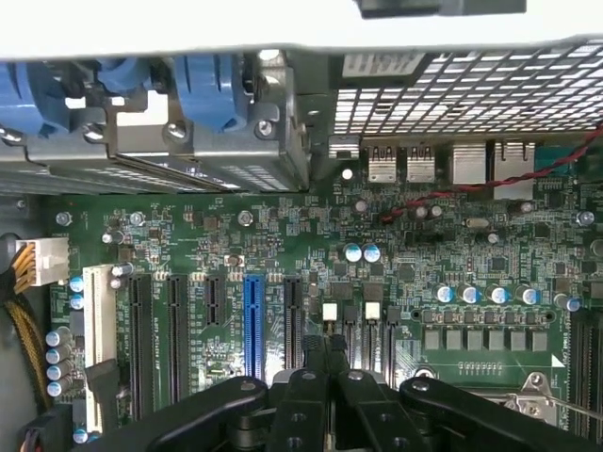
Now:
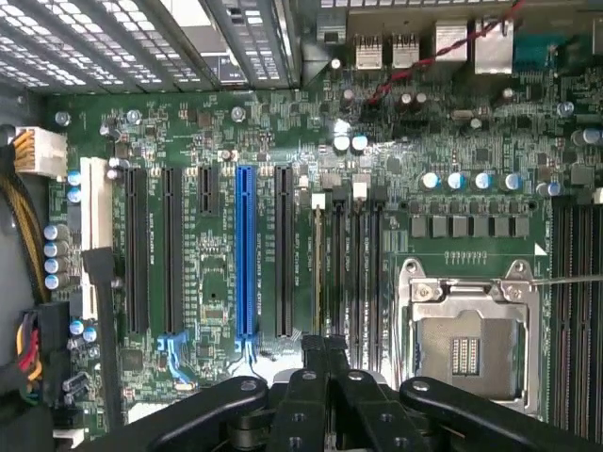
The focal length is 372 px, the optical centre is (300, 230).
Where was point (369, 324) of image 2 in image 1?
hidden
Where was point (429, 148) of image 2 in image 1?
[443, 256]
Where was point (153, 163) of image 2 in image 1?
[157, 266]
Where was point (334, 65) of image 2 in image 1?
[346, 175]
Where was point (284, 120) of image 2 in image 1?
[293, 225]
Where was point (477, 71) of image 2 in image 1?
[496, 195]
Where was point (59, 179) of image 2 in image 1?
[61, 282]
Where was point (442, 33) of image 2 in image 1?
[460, 155]
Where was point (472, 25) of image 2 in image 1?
[491, 145]
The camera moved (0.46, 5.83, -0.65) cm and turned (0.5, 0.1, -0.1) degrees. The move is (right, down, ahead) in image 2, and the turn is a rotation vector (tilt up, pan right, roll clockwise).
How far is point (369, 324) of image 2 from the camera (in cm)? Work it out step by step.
Match in image 1: hidden, so can't triangulate
Estimated depth ≈ 19.7 cm
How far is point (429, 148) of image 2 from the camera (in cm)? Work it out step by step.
Match in image 1: (443, 256)
Lens distortion: small
With the camera's turn undone = (443, 256) rotated by (-0.5, -0.1, 0.1) degrees = (442, 259)
Shift in y = 259 - 148 = 111 px
Pixels from centre = 259 - 230 = 29 px
Depth = (focal length * move down - pixels from centre * move ahead) / shift = (372 * 5.83 - 29 * (-0.65)) / 111 = (2168.76 - (-18.85)) / 111 = 2187.61 / 111 = 19.7 cm
